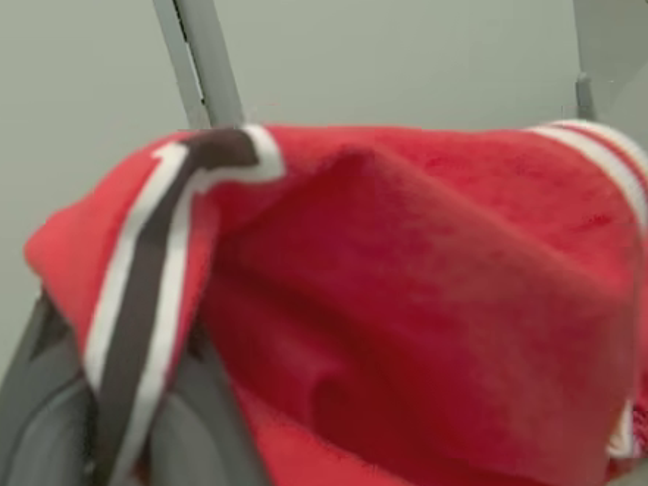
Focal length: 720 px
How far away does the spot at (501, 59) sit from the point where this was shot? 131.0 cm.
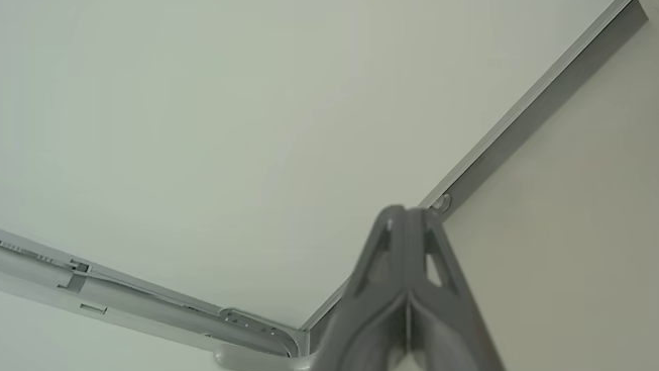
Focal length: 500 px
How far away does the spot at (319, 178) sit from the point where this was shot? 79.6 cm.
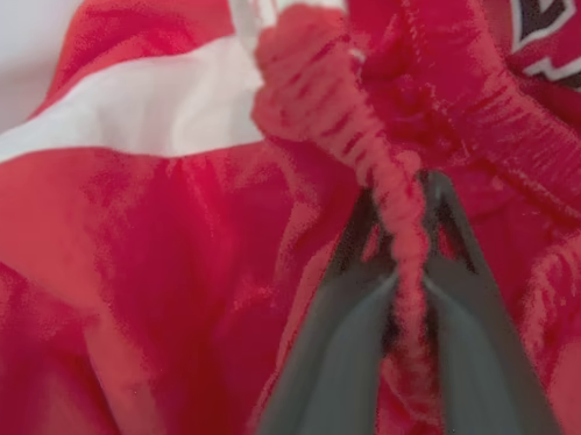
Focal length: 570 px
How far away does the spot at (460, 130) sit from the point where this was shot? 12.8 cm.
